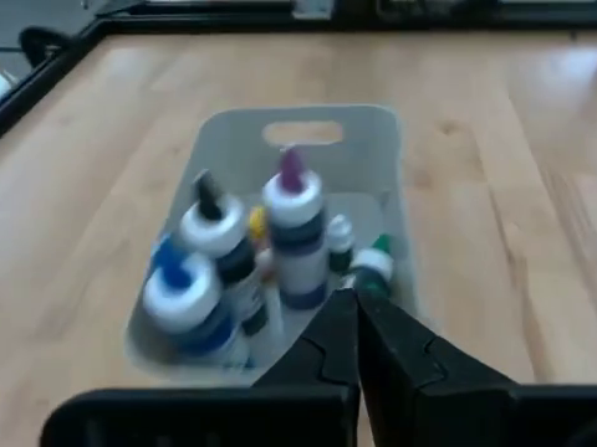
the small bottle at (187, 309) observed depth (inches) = 6.5
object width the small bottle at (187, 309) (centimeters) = 2.9
